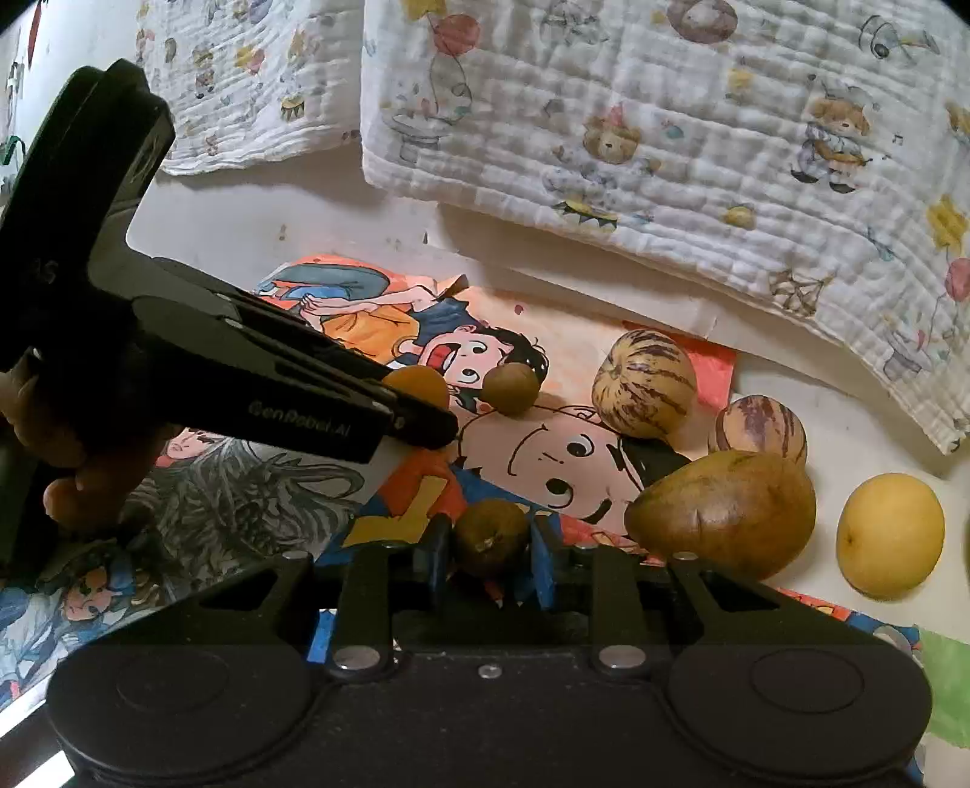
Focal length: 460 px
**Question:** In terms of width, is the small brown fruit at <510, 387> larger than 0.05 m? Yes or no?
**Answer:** no

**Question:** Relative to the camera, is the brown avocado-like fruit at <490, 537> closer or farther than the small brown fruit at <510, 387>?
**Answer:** closer

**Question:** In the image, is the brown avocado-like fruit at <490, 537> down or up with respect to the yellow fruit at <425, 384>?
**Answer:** down

